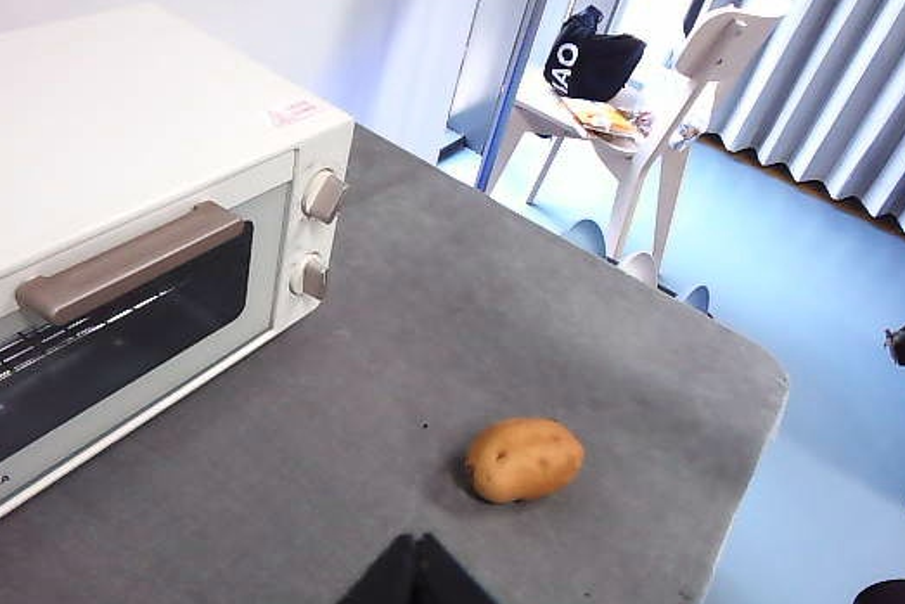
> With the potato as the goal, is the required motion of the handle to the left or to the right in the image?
right
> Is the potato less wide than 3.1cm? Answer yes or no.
no
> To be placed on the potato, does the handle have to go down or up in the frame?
down
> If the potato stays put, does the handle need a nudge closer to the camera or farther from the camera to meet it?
farther
